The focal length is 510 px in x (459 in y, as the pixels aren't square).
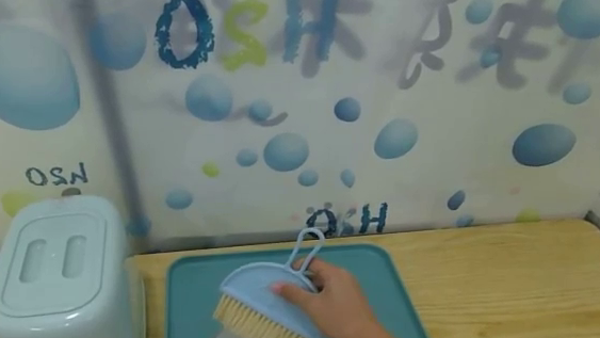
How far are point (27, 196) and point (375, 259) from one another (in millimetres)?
472

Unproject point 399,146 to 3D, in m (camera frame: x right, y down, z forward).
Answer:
(0.126, -0.029, 0.704)

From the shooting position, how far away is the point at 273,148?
66.9 cm

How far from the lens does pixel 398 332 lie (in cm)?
58.2

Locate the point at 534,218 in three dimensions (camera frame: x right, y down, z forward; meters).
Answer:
(0.338, 0.085, 0.811)

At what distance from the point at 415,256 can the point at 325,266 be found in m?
0.273

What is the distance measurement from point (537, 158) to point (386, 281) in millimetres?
263

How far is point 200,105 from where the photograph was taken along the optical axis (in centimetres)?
62.0

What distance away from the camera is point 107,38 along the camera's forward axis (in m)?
0.527

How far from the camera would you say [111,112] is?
574 mm

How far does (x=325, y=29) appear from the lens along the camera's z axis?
59.9cm

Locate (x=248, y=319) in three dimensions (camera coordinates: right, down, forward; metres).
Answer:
(-0.053, 0.178, 0.523)

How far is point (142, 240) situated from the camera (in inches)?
27.46

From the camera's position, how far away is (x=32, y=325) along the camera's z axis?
0.410 m

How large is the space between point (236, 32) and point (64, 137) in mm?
239

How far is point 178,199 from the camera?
68.8cm
